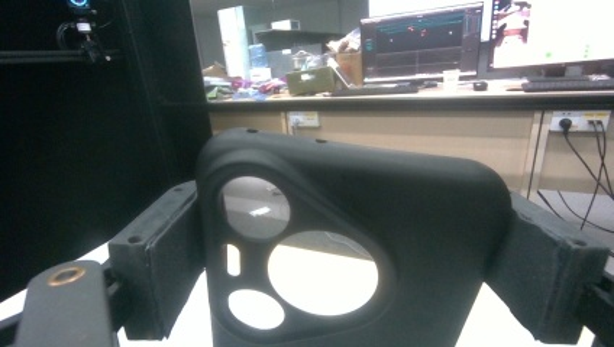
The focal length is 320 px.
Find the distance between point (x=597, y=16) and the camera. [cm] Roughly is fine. About 138 cm.
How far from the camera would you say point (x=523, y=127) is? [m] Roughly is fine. It's roughly 1.34 m from the lens.
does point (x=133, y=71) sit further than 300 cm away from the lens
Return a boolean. False
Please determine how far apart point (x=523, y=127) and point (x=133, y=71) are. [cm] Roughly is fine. It comes to 170 cm.
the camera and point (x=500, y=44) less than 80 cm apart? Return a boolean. False
